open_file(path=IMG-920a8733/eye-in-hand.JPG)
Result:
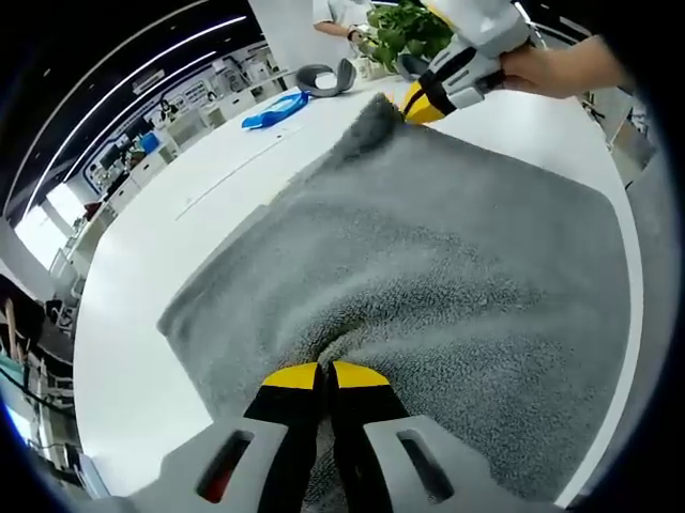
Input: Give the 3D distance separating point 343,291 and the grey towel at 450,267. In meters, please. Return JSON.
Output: {"estimate_m": 0.068}
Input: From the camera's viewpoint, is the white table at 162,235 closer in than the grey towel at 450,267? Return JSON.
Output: {"estimate": false}
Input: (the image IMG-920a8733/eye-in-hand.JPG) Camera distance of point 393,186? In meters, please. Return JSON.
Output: {"estimate_m": 0.188}
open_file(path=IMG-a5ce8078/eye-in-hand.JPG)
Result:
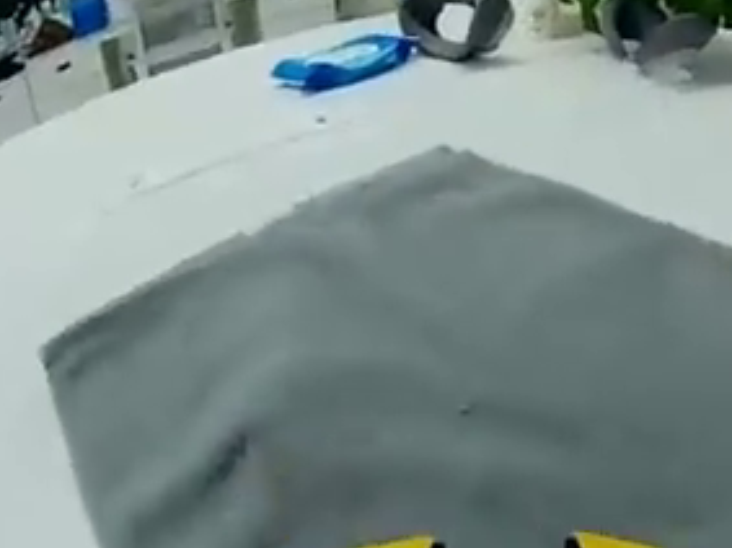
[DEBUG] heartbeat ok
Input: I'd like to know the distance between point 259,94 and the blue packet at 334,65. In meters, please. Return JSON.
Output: {"estimate_m": 0.112}
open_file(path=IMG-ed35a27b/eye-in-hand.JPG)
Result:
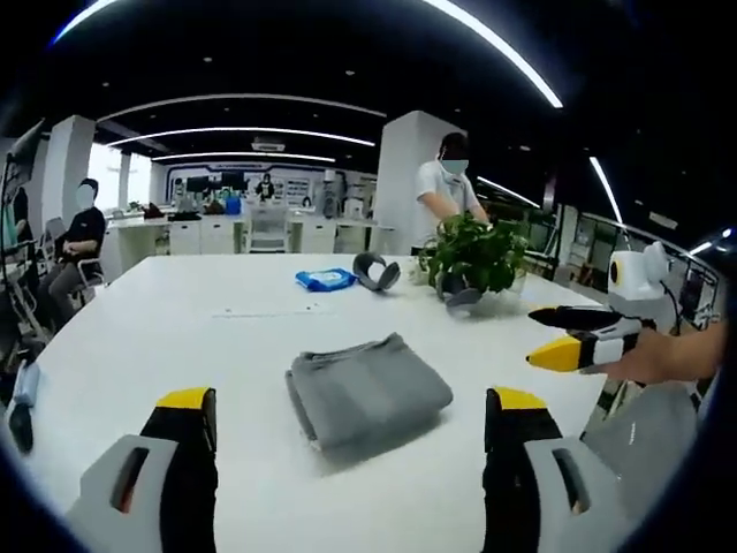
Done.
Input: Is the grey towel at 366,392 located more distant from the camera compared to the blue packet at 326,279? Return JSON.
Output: {"estimate": false}
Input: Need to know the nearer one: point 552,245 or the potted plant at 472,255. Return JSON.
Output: {"estimate": "potted plant at 472,255"}
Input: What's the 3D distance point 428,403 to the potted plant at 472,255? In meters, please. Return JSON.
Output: {"estimate_m": 0.541}
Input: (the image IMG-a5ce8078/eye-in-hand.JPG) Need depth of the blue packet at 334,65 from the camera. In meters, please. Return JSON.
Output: {"estimate_m": 0.648}
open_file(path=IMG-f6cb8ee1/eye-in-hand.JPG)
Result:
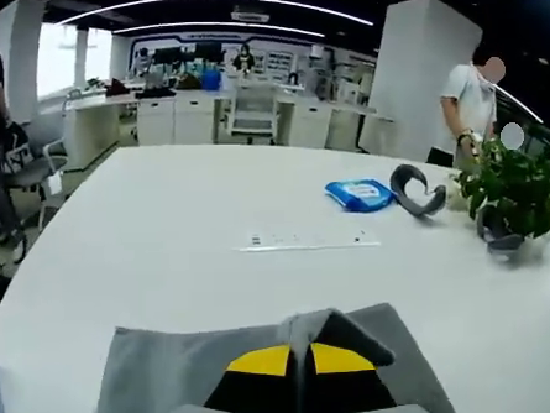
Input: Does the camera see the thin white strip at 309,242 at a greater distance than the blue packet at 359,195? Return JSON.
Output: {"estimate": false}
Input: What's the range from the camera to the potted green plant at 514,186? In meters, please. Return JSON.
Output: {"estimate_m": 0.479}
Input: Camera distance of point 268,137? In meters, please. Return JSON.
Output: {"estimate_m": 2.632}
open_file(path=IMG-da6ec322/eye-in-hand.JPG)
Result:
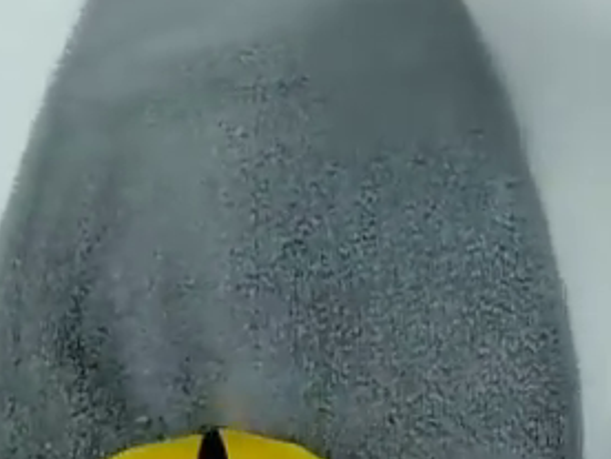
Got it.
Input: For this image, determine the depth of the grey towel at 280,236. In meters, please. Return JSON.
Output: {"estimate_m": 0.134}
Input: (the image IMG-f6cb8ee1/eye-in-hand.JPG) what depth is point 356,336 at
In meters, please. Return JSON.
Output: {"estimate_m": 0.125}
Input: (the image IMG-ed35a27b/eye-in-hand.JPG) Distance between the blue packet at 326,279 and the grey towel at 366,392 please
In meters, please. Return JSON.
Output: {"estimate_m": 0.504}
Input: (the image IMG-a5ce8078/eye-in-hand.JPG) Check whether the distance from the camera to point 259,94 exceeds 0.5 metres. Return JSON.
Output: {"estimate": true}
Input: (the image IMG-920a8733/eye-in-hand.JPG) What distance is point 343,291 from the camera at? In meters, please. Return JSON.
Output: {"estimate_m": 0.135}
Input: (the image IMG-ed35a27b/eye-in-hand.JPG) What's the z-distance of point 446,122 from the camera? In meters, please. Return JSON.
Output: {"estimate_m": 3.179}
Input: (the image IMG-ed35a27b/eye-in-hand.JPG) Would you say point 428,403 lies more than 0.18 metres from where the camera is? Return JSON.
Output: {"estimate": true}
